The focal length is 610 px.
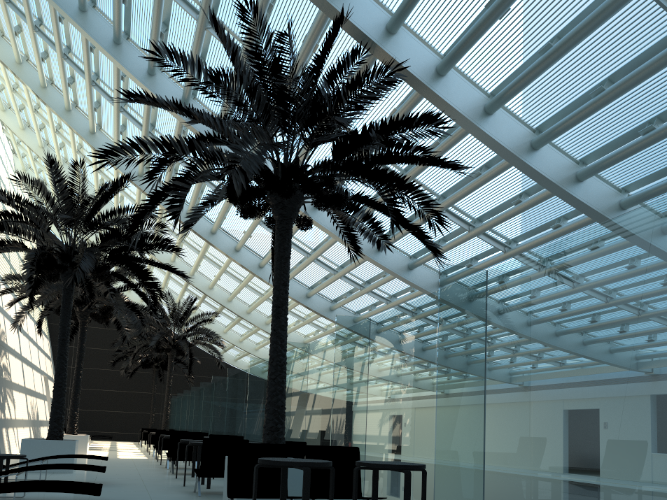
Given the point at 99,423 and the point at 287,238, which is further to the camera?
the point at 99,423

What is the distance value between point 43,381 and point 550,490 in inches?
1115

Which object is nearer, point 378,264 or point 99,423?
point 378,264

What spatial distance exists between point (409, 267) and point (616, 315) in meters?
11.5

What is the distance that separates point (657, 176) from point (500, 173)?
2458 mm

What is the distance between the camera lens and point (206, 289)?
2622cm

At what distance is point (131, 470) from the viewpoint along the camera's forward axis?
12.9m

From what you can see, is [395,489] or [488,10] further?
[488,10]

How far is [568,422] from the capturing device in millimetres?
4468

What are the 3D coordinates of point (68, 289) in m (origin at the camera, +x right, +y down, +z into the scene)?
(-5.69, 0.84, 13.13)

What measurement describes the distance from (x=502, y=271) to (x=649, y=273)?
168 cm

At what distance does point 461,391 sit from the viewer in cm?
548

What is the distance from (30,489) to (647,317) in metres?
4.81

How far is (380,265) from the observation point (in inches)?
617

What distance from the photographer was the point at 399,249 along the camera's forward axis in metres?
16.0

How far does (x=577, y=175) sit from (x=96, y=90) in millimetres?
13088

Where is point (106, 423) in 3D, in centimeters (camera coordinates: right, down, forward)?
(-1347, 1014, 3479)

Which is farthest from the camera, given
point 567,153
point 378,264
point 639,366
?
point 378,264

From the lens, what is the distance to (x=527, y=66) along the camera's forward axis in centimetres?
950

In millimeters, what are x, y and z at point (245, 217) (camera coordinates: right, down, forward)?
(-1319, -465, 9349)

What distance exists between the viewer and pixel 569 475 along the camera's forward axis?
4347 mm

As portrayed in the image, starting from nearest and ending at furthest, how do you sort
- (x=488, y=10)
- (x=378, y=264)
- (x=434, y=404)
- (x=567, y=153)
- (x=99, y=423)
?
1. (x=434, y=404)
2. (x=488, y=10)
3. (x=567, y=153)
4. (x=378, y=264)
5. (x=99, y=423)

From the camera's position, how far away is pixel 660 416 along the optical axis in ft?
12.2
